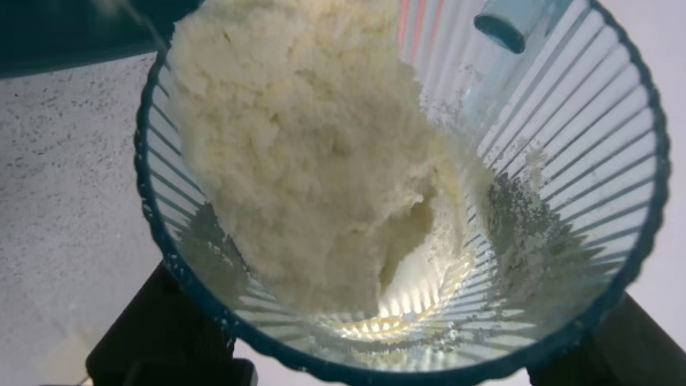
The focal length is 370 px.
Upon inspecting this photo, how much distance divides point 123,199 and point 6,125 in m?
0.173

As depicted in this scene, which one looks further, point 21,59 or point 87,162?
point 87,162

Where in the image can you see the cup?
(550, 218)

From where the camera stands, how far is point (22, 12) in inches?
4.10

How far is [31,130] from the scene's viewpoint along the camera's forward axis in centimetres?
22.3

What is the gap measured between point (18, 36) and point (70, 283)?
41.5 cm

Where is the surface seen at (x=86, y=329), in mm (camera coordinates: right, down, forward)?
(-415, 220, 591)

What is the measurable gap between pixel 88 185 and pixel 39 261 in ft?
0.331

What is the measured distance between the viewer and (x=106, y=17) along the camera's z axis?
0.399 feet

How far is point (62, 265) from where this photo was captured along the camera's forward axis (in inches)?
14.84

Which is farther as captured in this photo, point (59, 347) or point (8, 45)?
point (59, 347)

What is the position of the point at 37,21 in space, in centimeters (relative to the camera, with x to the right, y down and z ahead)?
(-8.8, -4.9, 10.7)

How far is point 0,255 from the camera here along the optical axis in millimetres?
289

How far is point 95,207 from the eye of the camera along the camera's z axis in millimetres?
342

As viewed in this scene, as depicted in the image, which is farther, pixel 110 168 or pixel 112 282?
pixel 112 282

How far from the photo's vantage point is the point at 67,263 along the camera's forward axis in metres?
0.379

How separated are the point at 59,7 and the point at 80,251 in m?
0.351

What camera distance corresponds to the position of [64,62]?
10.9cm
